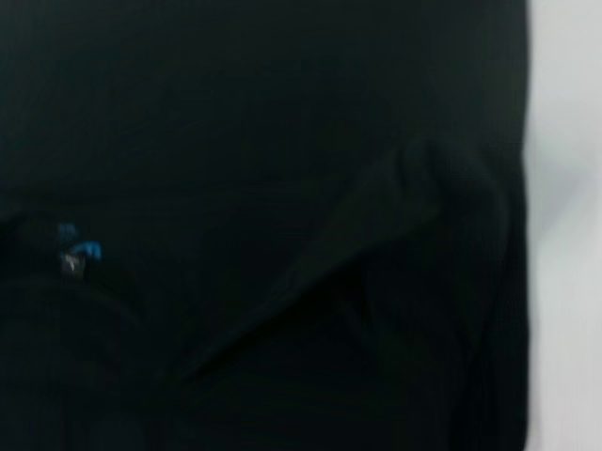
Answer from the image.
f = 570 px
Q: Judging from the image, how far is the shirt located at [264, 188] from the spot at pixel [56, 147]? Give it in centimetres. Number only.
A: 18.3
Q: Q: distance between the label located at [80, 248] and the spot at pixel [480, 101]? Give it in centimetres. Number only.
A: 25.5
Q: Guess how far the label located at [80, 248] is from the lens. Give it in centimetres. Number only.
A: 36.5
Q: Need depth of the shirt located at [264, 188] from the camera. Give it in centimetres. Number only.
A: 32.6
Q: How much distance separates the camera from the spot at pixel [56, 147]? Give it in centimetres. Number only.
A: 41.5
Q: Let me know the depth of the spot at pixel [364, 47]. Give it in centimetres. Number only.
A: 33.5
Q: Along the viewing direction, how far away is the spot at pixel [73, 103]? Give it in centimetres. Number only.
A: 42.5
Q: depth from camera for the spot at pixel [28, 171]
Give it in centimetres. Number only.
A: 41.7
